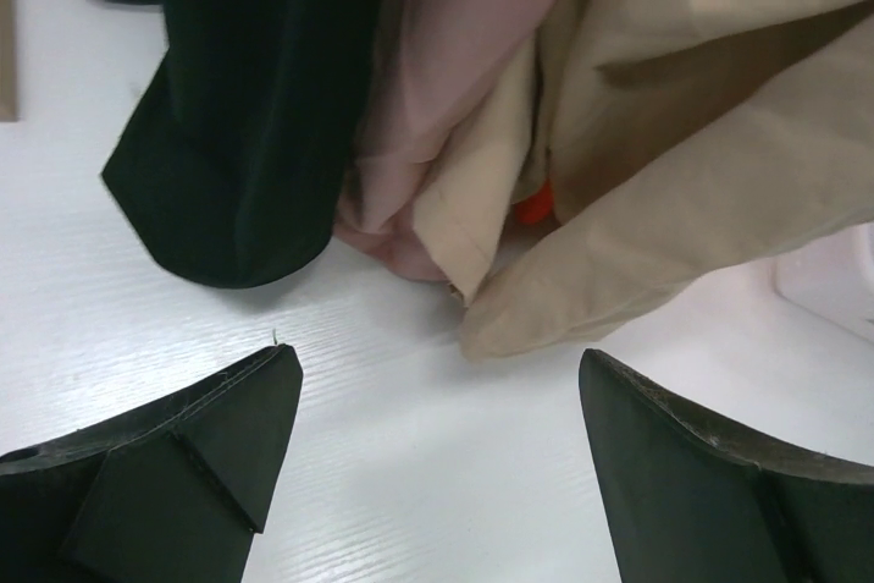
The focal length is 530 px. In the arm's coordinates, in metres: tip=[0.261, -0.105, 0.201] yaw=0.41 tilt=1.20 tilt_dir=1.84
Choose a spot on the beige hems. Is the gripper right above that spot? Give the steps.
Beige hems: at (709, 194)
Spot straight below the gripper: (341, 409)
Offset right in the picture ~ 0.091 m
Offset up in the picture ~ 0.060 m
Picture right, in the arm's axes = (cos(yaw), sin(yaw)) = (cos(0.41), sin(0.41)) = (0.917, 0.399)
Picture up, in the arm's axes = (-sin(yaw), cos(yaw)) = (-0.399, 0.917)
Move = offset right * picture right + offset up * picture up = 0.091 * (0.917, 0.399) + 0.060 * (-0.399, 0.917) = (0.060, 0.091) m
New position = tip + move = (0.261, -0.105) + (0.060, 0.091) = (0.321, -0.014) m
Distance to move = sqrt(0.060**2 + 0.091**2) = 0.109 m
Lined up (within 0.02 m)? 0.109 >= 0.02, so no
